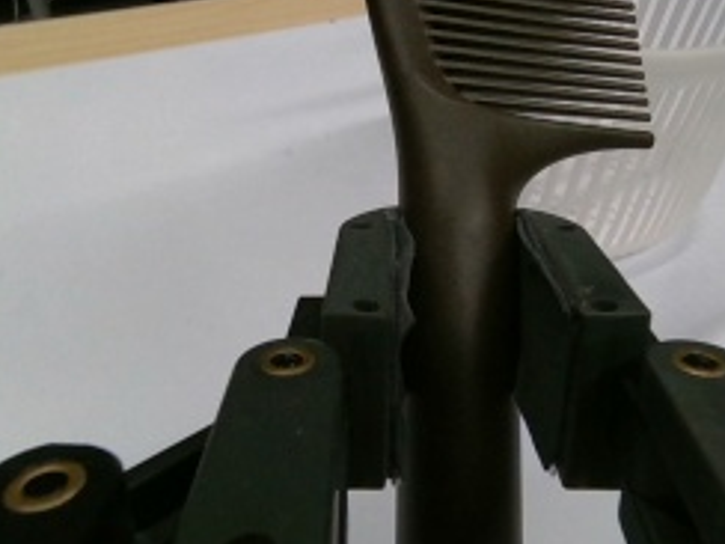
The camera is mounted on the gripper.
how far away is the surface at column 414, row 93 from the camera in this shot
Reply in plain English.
Its depth is about 0.105 m.
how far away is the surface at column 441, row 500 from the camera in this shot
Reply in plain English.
Its depth is about 0.091 m.
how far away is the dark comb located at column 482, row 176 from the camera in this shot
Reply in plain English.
Its depth is about 0.103 m.
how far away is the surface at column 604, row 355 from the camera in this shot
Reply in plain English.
Its depth is about 0.076 m.
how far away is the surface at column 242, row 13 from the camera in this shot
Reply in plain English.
Its depth is about 0.426 m.
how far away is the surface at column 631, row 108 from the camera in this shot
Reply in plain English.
Its depth is about 0.114 m.
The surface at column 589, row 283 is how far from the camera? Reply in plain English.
Its depth is about 0.083 m.
